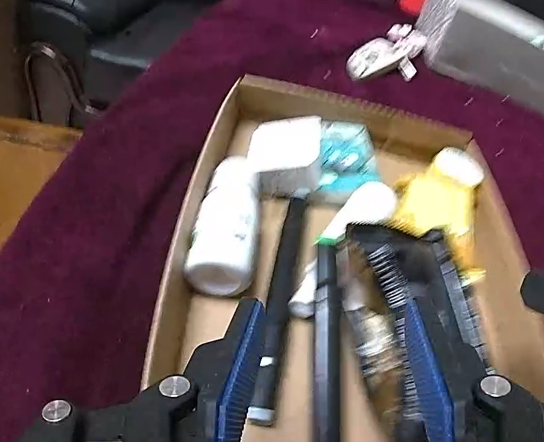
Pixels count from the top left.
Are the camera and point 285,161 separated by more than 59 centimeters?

No

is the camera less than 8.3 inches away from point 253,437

Yes

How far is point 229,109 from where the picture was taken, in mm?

279 millimeters

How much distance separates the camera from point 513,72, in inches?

18 inches

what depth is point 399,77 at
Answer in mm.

437 millimeters

